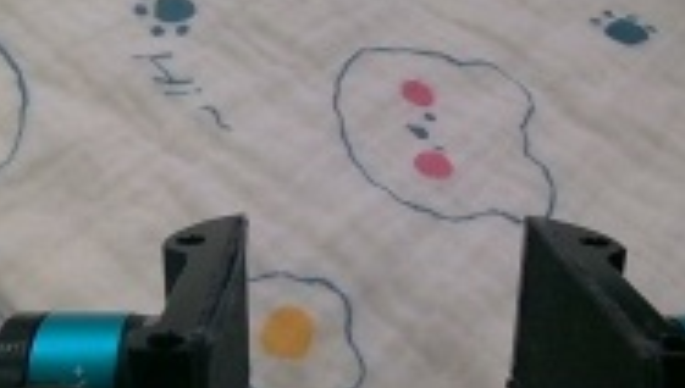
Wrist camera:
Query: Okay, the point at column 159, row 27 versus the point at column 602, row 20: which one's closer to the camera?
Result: the point at column 159, row 27
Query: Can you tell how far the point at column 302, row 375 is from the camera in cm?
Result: about 13.6 cm
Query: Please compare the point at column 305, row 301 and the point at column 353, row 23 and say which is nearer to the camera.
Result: the point at column 305, row 301
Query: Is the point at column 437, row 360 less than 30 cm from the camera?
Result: yes
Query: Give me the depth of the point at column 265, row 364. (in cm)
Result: about 13.6 cm
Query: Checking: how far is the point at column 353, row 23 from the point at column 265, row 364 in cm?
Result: about 10.0 cm
